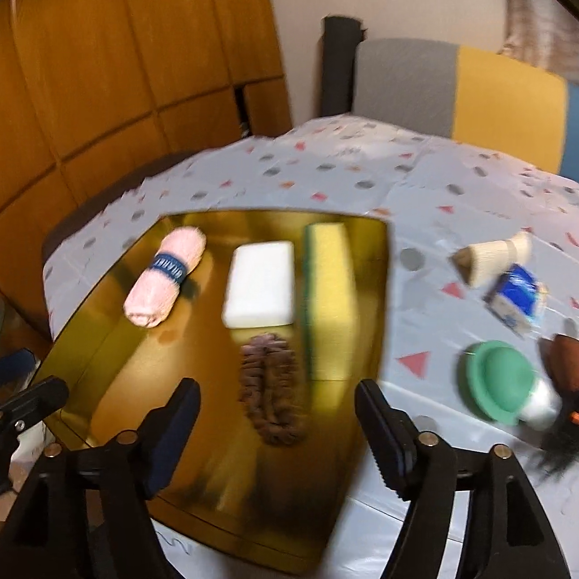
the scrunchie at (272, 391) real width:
3.8 cm
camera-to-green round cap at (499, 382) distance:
14.4 cm
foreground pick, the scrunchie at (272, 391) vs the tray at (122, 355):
the scrunchie
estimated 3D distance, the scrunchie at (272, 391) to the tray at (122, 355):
16.7 cm
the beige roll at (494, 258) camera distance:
20.9 cm
